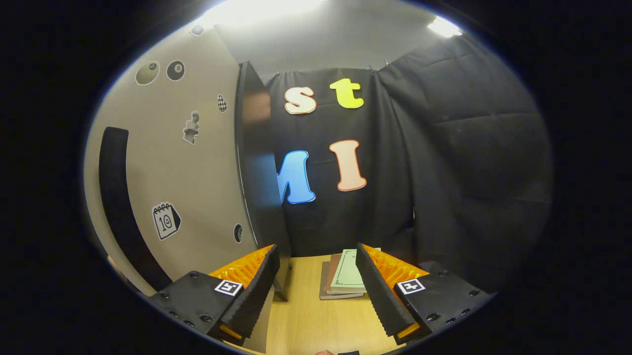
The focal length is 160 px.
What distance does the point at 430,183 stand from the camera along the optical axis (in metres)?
0.635

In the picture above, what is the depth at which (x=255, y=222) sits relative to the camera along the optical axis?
35.8cm

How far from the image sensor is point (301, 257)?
0.751 m

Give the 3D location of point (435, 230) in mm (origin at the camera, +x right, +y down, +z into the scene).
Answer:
(610, 291, 608)

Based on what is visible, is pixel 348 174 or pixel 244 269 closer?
pixel 244 269

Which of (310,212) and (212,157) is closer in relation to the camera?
(212,157)

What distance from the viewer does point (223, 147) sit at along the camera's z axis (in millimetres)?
279

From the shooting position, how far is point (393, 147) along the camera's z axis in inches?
29.24

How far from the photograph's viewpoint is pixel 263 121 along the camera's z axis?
1.702 feet

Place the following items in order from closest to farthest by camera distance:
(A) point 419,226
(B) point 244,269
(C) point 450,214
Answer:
(B) point 244,269 → (C) point 450,214 → (A) point 419,226

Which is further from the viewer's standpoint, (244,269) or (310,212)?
(310,212)

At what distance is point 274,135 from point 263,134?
26.8cm

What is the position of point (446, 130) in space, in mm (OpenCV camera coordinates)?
(576, -257, 489)

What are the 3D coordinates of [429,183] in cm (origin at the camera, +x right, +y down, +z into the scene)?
(56.1, 1.1, 64.0)

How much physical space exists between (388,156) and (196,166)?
0.789 metres

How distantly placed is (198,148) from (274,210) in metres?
0.401

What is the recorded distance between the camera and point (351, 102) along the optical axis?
30.50 inches

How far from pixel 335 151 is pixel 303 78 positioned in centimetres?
58.1

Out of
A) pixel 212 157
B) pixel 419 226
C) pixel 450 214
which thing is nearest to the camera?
pixel 212 157

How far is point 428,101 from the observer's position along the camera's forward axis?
1.735ft

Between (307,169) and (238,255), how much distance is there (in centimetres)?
56.2

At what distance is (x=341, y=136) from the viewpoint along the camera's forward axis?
769 mm

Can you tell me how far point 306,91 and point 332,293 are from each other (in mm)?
1095
